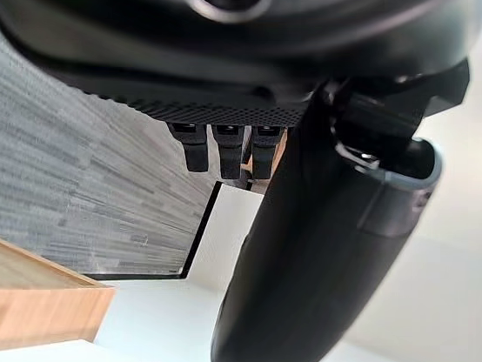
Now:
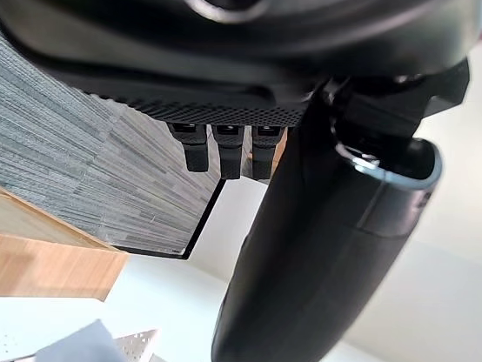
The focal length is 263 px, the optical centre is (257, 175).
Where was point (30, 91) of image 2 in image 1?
[2, 127]
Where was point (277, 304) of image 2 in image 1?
on the gripper
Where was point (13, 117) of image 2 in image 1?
out of view
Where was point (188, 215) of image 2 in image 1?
[182, 233]
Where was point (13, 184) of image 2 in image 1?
out of view
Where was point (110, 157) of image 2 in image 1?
[94, 183]
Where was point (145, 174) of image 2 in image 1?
[133, 197]
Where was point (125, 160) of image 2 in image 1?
[110, 185]
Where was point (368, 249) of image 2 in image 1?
on the gripper
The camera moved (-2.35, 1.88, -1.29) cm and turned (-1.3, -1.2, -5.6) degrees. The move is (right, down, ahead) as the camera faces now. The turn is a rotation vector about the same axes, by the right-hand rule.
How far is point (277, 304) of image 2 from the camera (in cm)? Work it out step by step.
Match in image 1: it moves with the camera, so can't triangulate
Depth by eye ≈ 7.2 cm
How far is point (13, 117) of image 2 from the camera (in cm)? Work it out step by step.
Match in image 1: out of view, so can't triangulate
Depth by eye ≈ 63.9 cm
